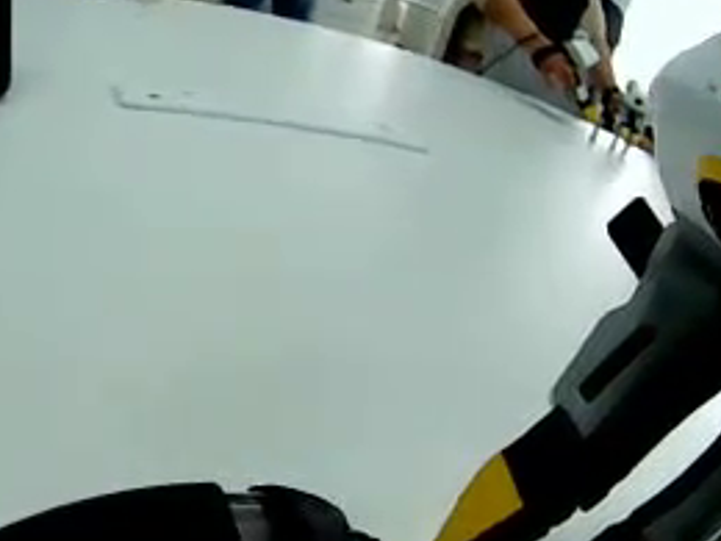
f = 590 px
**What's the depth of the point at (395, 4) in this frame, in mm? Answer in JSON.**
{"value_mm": 5356}

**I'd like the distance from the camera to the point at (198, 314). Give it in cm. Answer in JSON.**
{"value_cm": 24.5}

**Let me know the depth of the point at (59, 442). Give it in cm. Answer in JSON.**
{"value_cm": 16.1}

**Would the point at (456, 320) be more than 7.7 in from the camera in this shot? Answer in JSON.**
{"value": true}

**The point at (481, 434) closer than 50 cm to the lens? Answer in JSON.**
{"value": true}

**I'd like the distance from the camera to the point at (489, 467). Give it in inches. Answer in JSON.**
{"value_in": 6.6}

